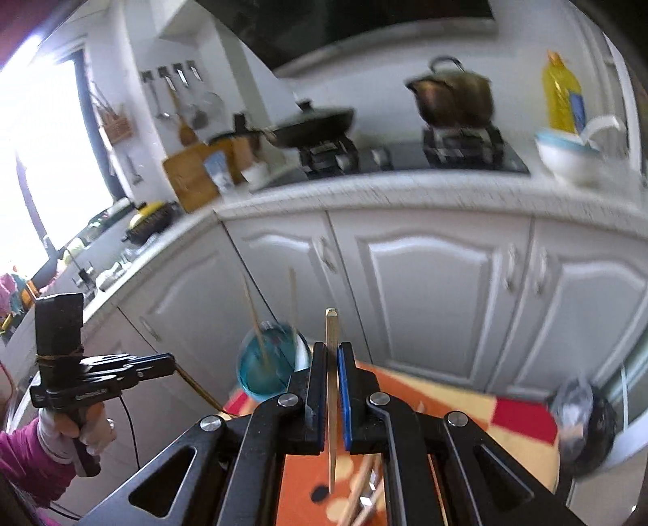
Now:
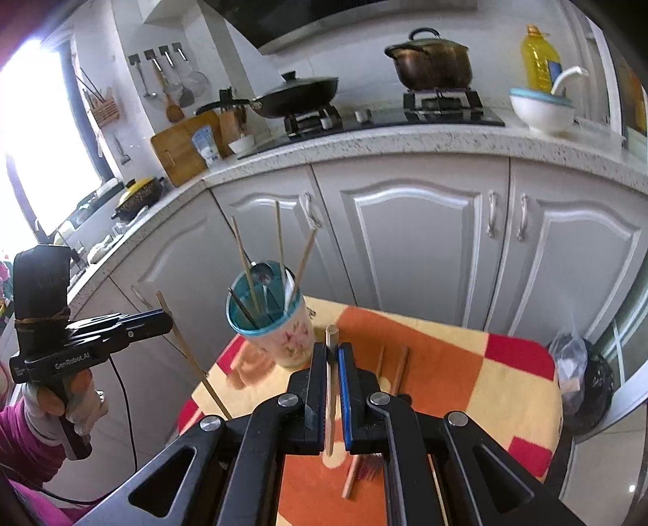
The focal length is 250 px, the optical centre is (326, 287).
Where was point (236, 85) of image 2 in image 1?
[251, 109]
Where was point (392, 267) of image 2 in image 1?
[405, 315]
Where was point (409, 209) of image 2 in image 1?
[426, 261]
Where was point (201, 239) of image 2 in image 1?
[212, 272]
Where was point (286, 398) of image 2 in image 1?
on the gripper
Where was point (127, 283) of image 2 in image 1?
[136, 314]
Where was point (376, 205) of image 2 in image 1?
[393, 256]
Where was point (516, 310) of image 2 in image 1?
[526, 358]
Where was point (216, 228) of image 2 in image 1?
[227, 261]
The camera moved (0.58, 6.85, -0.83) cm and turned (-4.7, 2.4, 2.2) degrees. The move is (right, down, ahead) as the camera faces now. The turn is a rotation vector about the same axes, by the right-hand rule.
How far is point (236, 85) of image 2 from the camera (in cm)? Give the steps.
In image 1: (251, 109)
Lens distortion: too large to triangulate
Depth by eye ~ 84.8 cm
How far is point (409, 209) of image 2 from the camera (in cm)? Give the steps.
In image 1: (426, 261)
Lens distortion: too large to triangulate
Depth by eye ~ 51.5 cm
